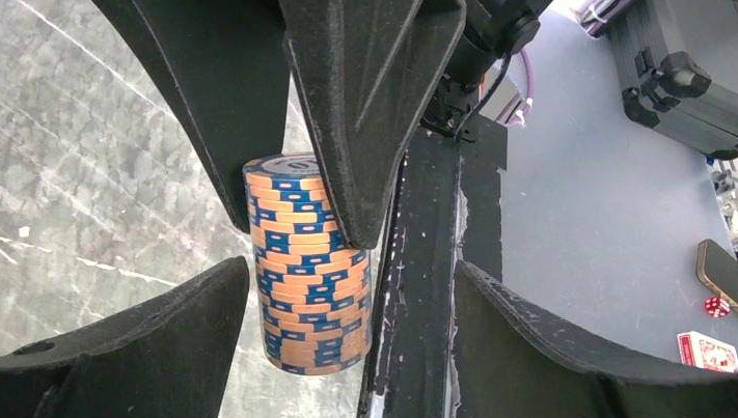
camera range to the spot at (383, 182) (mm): 134
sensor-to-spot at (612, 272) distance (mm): 501
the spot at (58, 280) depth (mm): 293
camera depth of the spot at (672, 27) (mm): 640
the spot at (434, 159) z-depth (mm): 472
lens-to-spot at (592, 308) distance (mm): 463
